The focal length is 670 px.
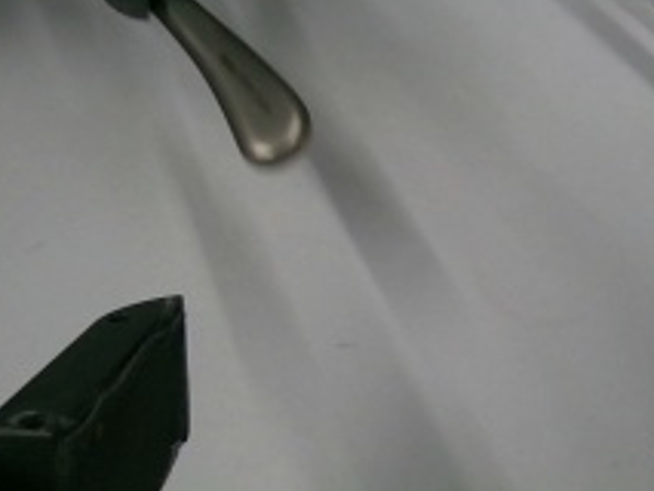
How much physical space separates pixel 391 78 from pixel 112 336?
6.85 inches

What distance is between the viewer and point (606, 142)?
198 millimetres

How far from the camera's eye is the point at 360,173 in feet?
0.69

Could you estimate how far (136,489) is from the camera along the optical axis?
7.8 cm

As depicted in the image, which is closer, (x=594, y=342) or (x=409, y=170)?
(x=594, y=342)

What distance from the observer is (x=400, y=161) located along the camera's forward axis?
212mm

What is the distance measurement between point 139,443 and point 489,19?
0.21 metres

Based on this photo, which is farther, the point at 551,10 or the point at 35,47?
the point at 35,47

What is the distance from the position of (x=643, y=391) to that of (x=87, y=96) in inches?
8.78

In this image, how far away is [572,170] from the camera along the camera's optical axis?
0.19 metres

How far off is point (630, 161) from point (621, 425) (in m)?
0.08

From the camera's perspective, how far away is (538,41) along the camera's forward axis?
230mm

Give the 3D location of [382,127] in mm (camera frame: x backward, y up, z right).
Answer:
(-222, 39, 19)

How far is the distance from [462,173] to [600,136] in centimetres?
4.3

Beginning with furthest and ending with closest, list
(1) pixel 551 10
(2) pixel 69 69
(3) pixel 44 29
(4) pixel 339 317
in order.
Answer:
(3) pixel 44 29 > (2) pixel 69 69 > (1) pixel 551 10 > (4) pixel 339 317

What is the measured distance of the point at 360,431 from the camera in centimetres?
16.1

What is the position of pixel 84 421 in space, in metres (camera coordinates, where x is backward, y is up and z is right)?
(-0.065, -0.017, -0.024)

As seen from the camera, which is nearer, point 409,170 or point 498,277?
point 498,277

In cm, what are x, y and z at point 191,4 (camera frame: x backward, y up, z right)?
(-18.8, 6.6, -3.6)

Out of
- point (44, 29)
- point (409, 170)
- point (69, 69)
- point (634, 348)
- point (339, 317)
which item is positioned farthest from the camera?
point (44, 29)

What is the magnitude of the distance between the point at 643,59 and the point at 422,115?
74 mm

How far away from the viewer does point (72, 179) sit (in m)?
0.24

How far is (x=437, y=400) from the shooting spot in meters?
0.16
